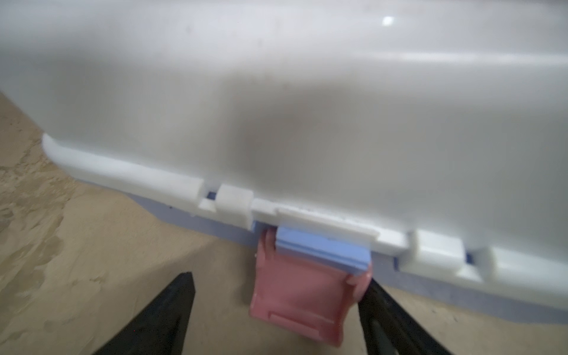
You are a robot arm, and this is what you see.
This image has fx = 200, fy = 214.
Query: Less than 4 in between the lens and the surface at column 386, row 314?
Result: yes
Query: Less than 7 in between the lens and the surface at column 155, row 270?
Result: yes
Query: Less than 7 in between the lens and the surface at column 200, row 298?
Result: yes
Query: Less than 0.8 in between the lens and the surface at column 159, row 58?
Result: no
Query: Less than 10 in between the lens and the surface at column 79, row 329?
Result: yes
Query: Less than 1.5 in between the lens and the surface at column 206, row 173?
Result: no
